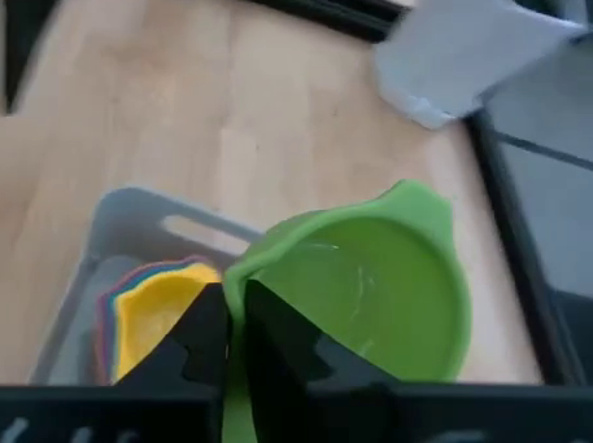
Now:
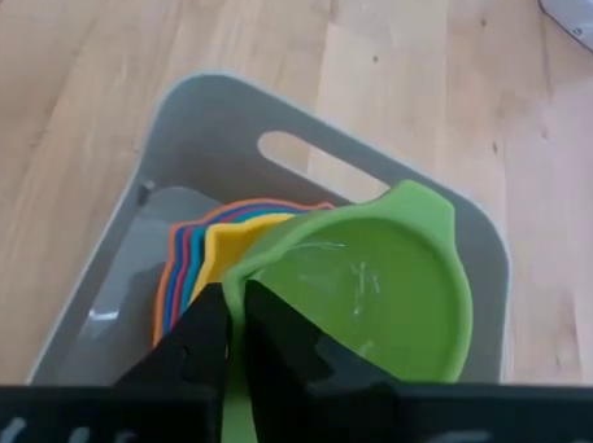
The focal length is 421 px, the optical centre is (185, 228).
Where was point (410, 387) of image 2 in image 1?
on the gripper
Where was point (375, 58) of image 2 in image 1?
[257, 147]
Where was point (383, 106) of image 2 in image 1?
[267, 182]
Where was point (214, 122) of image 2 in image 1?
[134, 213]
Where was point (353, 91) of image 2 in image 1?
[244, 173]
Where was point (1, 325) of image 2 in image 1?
[0, 365]
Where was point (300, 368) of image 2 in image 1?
on the gripper
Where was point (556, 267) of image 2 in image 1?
hidden
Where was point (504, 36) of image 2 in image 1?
[353, 122]
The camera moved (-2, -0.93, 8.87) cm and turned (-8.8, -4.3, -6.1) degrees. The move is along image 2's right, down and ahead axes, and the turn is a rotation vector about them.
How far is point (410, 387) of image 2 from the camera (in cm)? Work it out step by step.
In image 1: it moves with the camera, so can't triangulate
Estimated depth ≈ 3.6 cm
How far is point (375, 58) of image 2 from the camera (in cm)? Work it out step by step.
In image 1: (257, 147)
Lens distortion: small
With the camera's turn undone = (257, 147) rotated by (8.8, 4.3, 6.1) degrees = (306, 86)
Disparity in x = 306 − 375 = -69 px
Pixels from centre = 306 − 185 = 121 px
Depth = (focal length × move right − pixels from centre × move ahead) ÷ disparity = (421 × (-2) − 121 × 8.87) ÷ (-69) = (-842 − 1073.27) ÷ (-69) = -1915.27 ÷ (-69) = 27.8 cm
